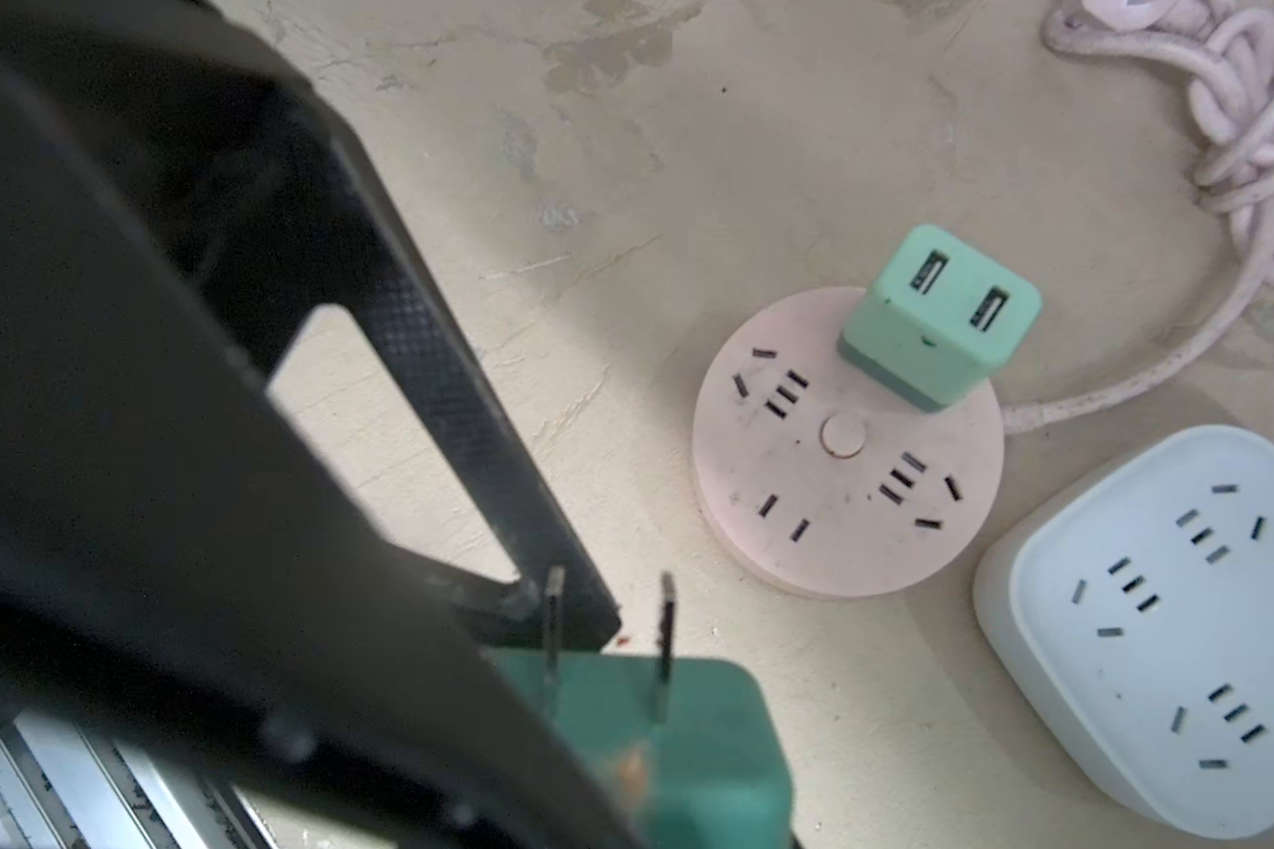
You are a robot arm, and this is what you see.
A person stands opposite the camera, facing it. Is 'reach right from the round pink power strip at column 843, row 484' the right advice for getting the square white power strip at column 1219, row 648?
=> No
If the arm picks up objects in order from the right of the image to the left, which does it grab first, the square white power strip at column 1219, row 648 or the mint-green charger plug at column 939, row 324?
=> The square white power strip
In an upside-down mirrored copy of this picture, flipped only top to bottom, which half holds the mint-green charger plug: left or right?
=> Right
